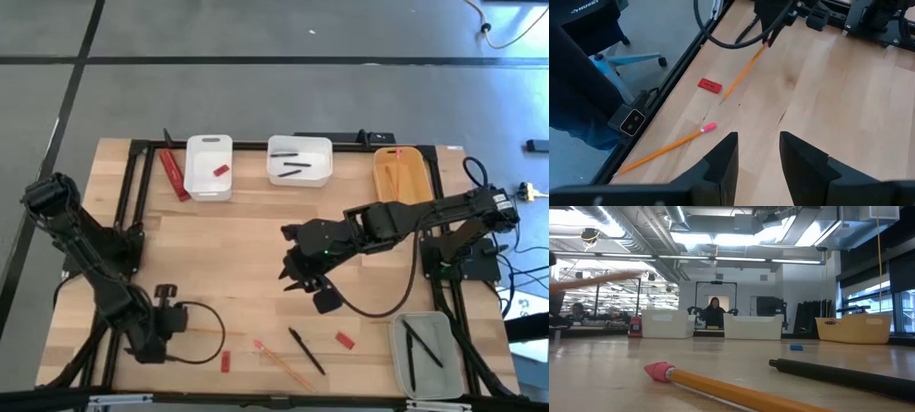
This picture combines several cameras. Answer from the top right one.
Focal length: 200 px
forward gap from the jaw tips along the tool axis to the red eraser @ <709, 85>: 12.3 inches.
the red eraser @ <709, 85> left/right of gripper: Left.
